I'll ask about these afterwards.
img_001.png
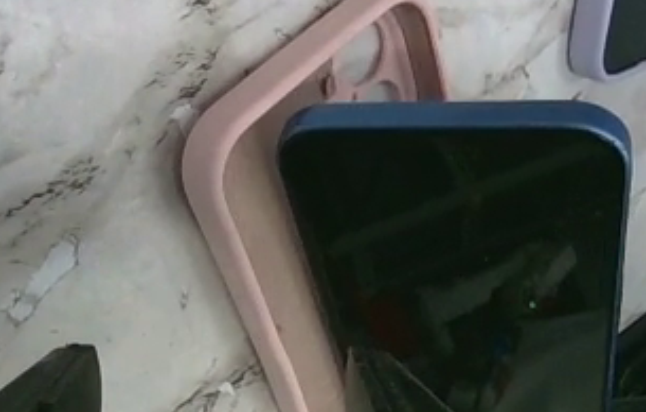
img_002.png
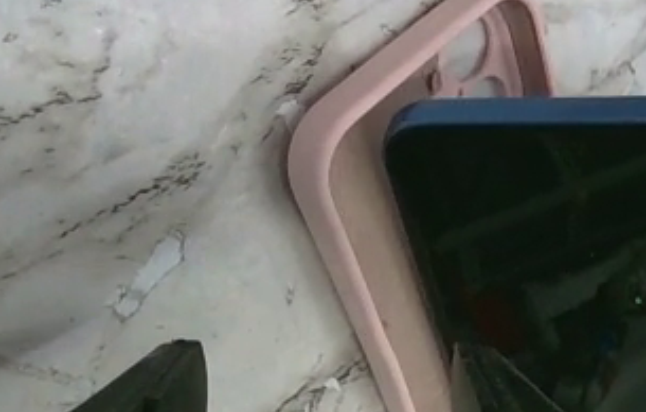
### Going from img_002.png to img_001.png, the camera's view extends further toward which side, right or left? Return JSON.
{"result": "right"}

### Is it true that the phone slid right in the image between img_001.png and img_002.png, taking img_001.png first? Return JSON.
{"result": "yes"}

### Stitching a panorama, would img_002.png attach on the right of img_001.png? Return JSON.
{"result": "no"}

